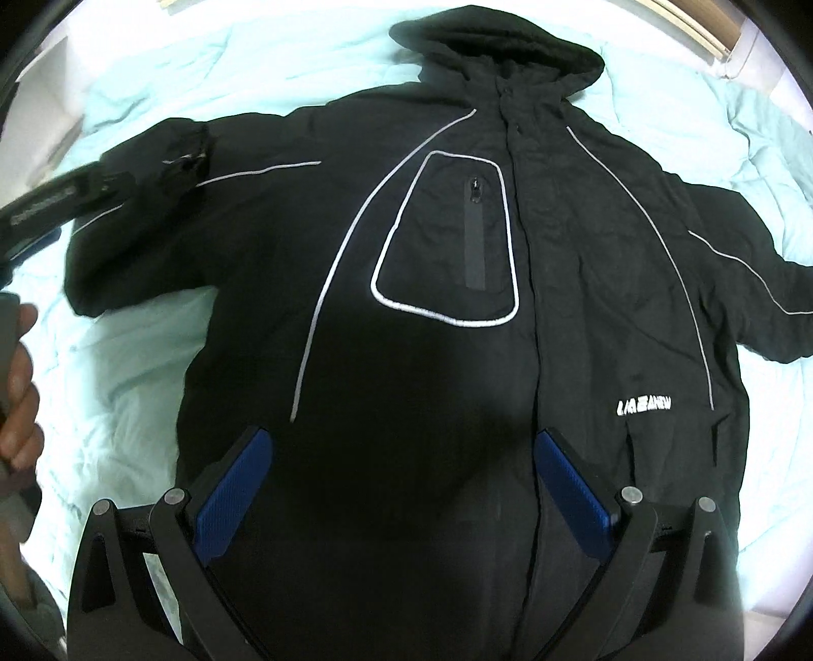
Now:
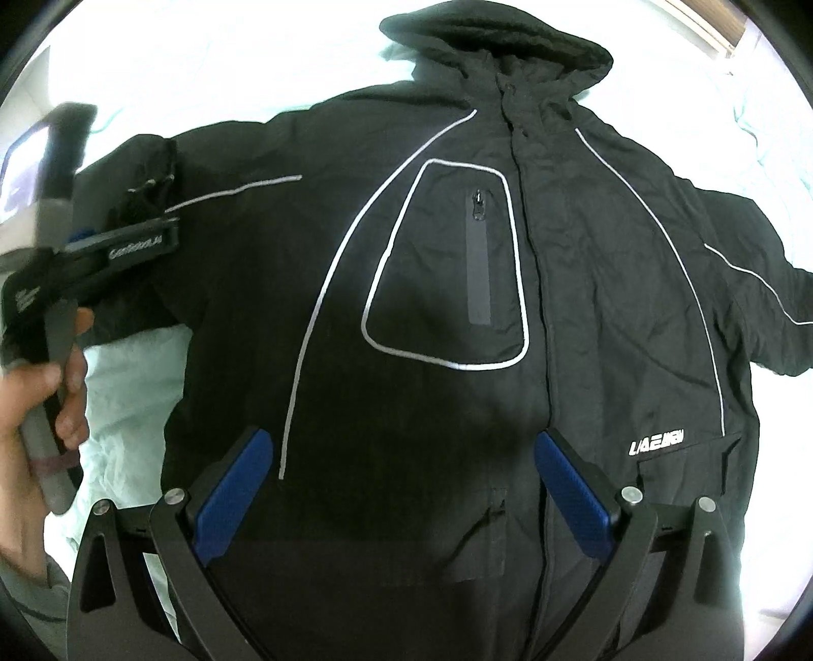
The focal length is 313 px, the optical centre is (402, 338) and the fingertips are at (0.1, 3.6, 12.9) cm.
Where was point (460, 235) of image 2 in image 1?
[459, 214]
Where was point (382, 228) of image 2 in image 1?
[391, 205]
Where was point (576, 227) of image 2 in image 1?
[564, 211]
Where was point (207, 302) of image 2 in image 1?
[231, 265]
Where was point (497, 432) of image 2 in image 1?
[491, 383]
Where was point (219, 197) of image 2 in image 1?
[247, 175]
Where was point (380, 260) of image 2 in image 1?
[389, 231]
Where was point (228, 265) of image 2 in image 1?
[254, 233]
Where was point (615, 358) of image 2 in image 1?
[600, 324]
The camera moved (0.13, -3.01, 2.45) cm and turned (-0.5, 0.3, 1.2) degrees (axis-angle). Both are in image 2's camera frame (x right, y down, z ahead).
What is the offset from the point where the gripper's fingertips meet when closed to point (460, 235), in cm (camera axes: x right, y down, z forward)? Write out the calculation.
In image 1: (459, 214)
Lens distortion: too large to triangulate
Estimated depth ≈ 20.9 cm
Right of the camera ≈ 4.1 cm
Down from the camera ≈ -7.3 cm
From the fingertips = (right, down, depth) − fingertips = (4.1, -7.3, 20.9) − (0.1, 3.6, 12.9) = (4.0, -10.9, 8.0) cm
Between the fingers? no
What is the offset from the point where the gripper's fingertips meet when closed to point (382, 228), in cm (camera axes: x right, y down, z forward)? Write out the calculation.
In image 1: (391, 205)
Lens distortion: too large to triangulate
Estimated depth ≈ 20.6 cm
Right of the camera ≈ -1.3 cm
Down from the camera ≈ -7.6 cm
From the fingertips = (right, down, depth) − fingertips = (-1.3, -7.6, 20.6) − (0.1, 3.6, 12.9) = (-1.4, -11.2, 7.7) cm
Between the fingers? no
